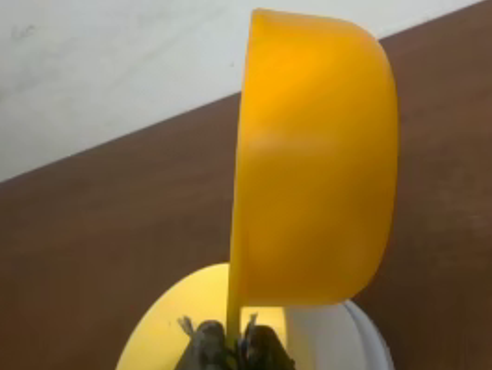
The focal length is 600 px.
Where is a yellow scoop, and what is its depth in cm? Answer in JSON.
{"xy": [316, 134], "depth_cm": 9.5}
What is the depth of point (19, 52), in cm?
67.2
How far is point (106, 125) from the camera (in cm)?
73.4
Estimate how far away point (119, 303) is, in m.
0.530
